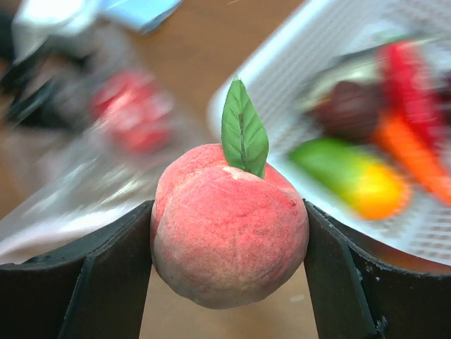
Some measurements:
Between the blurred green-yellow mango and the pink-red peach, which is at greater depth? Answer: the blurred green-yellow mango
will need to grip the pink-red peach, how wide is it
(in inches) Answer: roughly 2.6 inches
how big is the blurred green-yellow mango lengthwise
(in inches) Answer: roughly 4.4 inches
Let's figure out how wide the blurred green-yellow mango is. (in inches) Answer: roughly 2.1 inches
